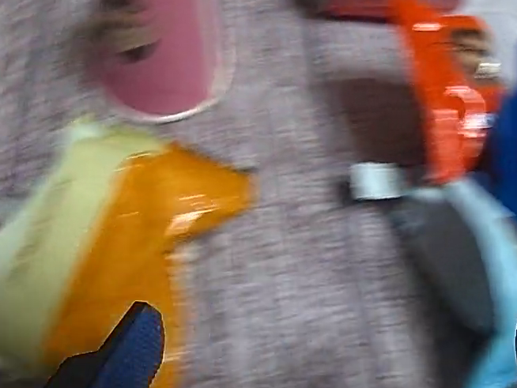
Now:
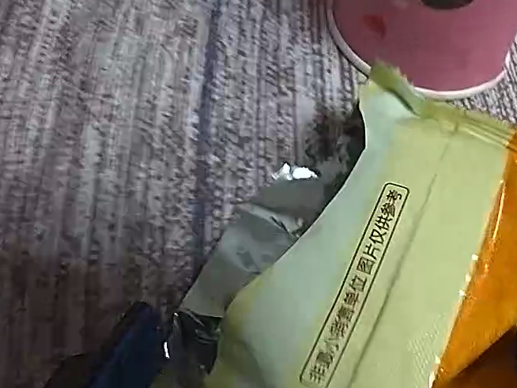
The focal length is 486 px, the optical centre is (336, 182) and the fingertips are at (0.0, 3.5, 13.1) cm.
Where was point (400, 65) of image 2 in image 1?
[131, 101]
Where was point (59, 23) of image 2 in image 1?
out of view
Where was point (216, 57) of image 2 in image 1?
[29, 105]
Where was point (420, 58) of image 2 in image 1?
[138, 96]
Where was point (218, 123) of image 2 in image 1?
[25, 147]
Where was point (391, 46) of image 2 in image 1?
[118, 90]
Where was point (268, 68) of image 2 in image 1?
[57, 110]
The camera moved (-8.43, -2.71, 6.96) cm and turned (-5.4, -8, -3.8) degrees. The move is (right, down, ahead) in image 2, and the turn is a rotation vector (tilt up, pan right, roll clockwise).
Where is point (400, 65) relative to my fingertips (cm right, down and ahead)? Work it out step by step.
Same point in image 1: (131, 101)
Lens distortion: too large to triangulate
Depth: about 15.3 cm
Right of the camera = (x - centre x) * depth / focal length = (400 - 336) * 15.3 / 486 = 2.0 cm
Down from the camera = (y - centre y) * depth / focal length = (65 - 182) * 15.3 / 486 = -3.7 cm
From the fingertips = (right, down, depth) - fingertips = (2.0, -3.7, 15.3) - (0.0, 3.5, 13.1) = (2.0, -7.2, 2.2) cm
Between the fingers? no
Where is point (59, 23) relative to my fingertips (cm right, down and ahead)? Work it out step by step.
Same point in image 1: out of view, so can't triangulate
Depth: about 15.4 cm
Right of the camera: about -10.4 cm
Down from the camera: about -6.0 cm
From the fingertips = (right, down, depth) - fingertips = (-10.4, -6.0, 15.4) - (0.0, 3.5, 13.1) = (-10.4, -9.5, 2.3) cm
Between the fingers? no
